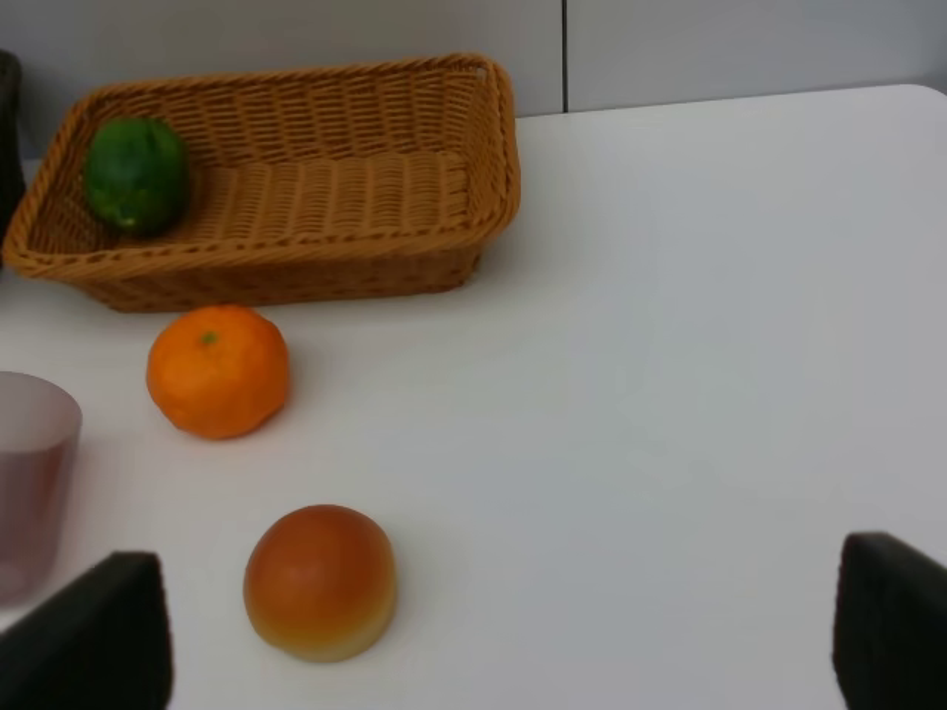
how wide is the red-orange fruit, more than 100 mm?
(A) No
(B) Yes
(A)
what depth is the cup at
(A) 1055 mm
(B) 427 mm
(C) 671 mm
(B)
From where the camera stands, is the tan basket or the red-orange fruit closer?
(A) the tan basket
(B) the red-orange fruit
(B)
